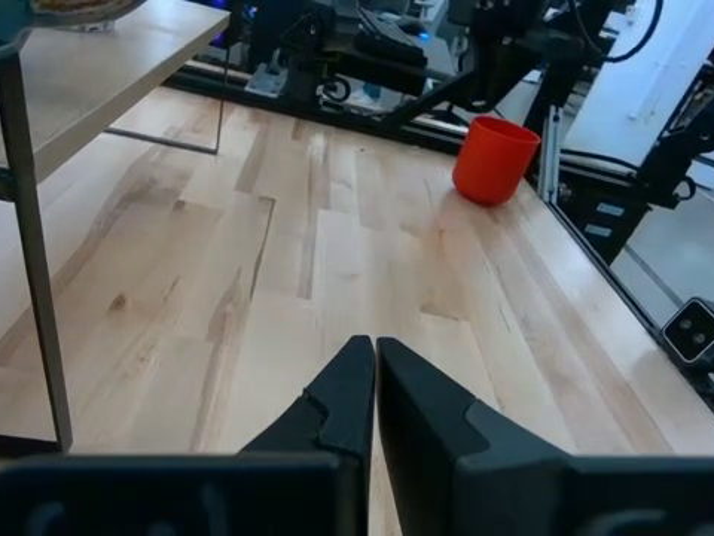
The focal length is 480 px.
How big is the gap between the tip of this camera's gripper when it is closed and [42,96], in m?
0.18

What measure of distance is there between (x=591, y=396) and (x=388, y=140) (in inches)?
20.98

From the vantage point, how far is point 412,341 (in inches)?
15.12

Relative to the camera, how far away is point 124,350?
29.2cm

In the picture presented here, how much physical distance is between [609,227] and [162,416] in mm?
1043

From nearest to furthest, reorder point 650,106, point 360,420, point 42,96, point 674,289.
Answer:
point 360,420 → point 42,96 → point 674,289 → point 650,106

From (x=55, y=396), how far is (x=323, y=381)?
0.18m

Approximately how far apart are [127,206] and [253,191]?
13.7 cm

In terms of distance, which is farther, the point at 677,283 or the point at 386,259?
the point at 677,283

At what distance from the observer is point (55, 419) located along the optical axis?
0.679 ft

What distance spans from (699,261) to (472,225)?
9.843 feet

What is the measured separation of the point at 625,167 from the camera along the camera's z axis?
3.505 ft

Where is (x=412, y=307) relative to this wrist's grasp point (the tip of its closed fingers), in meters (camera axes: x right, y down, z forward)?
(0.044, 0.014, 0.315)

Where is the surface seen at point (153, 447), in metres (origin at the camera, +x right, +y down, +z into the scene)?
(-0.107, 0.094, 0.246)

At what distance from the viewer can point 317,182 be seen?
0.59m

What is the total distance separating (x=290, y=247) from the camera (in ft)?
1.47

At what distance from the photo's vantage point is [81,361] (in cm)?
27.6

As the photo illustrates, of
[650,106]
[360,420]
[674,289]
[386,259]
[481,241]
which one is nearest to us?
[360,420]

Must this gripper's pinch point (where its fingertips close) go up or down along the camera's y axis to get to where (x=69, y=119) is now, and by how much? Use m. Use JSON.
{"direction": "up", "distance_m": 0.078}

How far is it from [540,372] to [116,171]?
43.7 cm

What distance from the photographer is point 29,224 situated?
0.506 feet

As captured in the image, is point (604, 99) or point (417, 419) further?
point (604, 99)

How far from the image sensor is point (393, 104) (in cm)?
89.7

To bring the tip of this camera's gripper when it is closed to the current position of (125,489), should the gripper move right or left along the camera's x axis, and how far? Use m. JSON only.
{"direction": "left", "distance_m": 0.021}

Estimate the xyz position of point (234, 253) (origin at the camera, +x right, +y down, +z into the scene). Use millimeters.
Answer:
(-107, -12, 414)

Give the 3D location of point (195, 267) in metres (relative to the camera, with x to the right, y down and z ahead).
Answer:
(-0.130, -0.001, 0.381)

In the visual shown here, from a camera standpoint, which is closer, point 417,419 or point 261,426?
point 417,419
